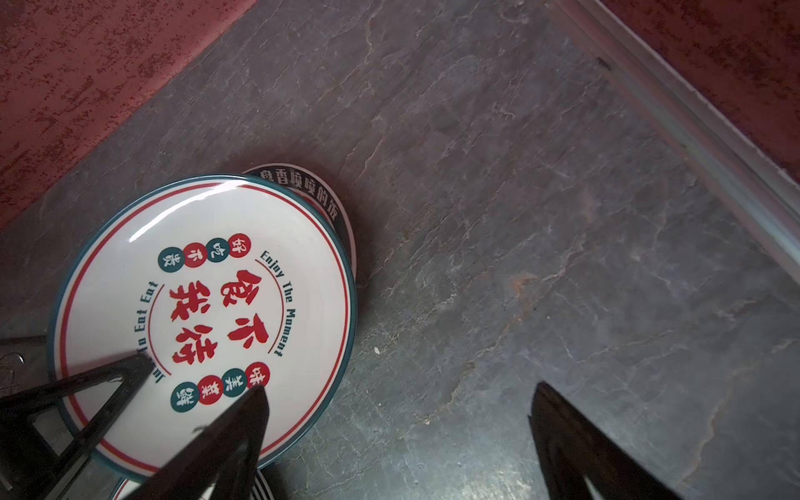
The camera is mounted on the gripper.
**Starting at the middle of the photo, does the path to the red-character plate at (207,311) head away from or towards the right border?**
away from

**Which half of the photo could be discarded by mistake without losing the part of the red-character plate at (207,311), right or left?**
right

